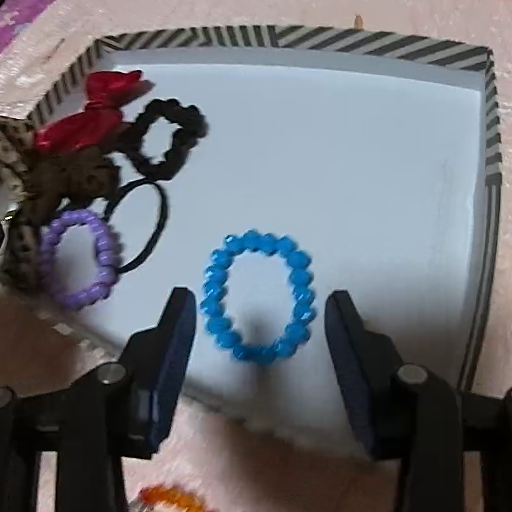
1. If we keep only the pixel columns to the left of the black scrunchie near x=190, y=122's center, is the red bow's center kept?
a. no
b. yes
b.
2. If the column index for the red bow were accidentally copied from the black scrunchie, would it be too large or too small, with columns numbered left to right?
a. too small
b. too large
b.
